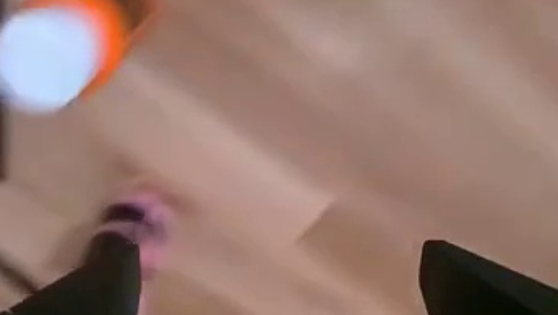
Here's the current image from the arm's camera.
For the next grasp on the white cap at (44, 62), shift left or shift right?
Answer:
Easy: left.
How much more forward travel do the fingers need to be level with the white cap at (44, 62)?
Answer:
Something like 0.048 m.
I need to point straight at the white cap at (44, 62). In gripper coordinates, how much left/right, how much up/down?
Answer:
Shift 0.064 m left and 0.033 m up.
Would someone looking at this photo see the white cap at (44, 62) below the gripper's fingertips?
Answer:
No.
